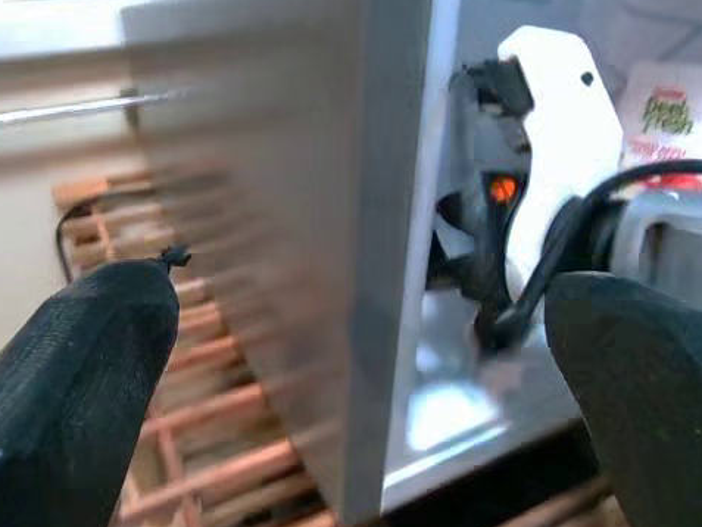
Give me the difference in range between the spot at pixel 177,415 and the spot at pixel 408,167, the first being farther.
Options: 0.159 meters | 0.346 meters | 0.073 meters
0.159 meters
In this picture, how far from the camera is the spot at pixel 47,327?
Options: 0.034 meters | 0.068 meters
0.068 meters
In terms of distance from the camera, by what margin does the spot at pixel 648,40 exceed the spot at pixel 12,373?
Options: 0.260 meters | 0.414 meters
0.414 meters
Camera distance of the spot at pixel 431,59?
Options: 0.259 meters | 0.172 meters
0.172 meters
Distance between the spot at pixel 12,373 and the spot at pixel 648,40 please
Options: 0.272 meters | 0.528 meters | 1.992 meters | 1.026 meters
0.528 meters
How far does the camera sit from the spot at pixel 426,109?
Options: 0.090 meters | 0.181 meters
0.181 meters
